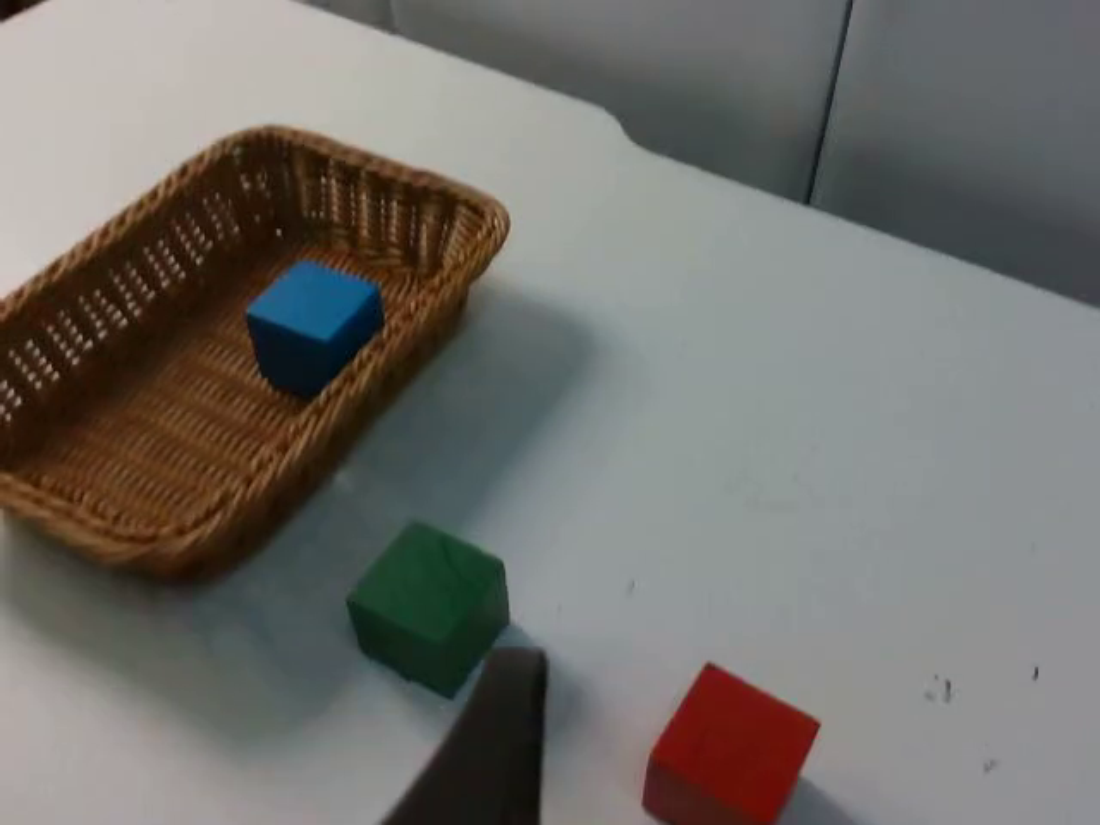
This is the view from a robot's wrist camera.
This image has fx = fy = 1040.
Before I do anything, I need to know how wide the green cube near (430, 605) is. Roughly is fine. Use a full sentence.
From the image, the width of the green cube near (430, 605) is estimated at 65 mm.
How far does the blue cube near (318, 313) lie from the point of view of this shot? Roughly is fine. Use a full sentence.
The distance from the camera to the blue cube near (318, 313) is 534 mm.
Is the basket nearer to the camera than the green cube near (430, 605), or the other way round? Use a full sentence.
Looking at the green cube near (430, 605) and the basket, the camera sits closer to the green cube.
